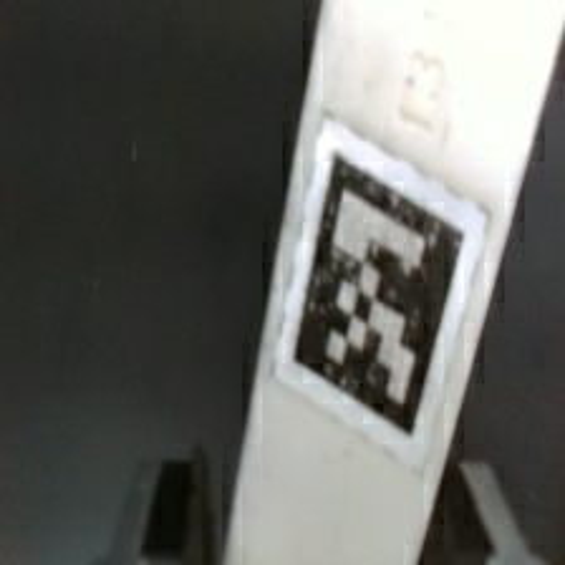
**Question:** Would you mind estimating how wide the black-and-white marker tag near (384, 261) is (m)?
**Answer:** 0.025 m

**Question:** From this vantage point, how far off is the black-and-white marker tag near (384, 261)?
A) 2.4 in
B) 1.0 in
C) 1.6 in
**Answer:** A

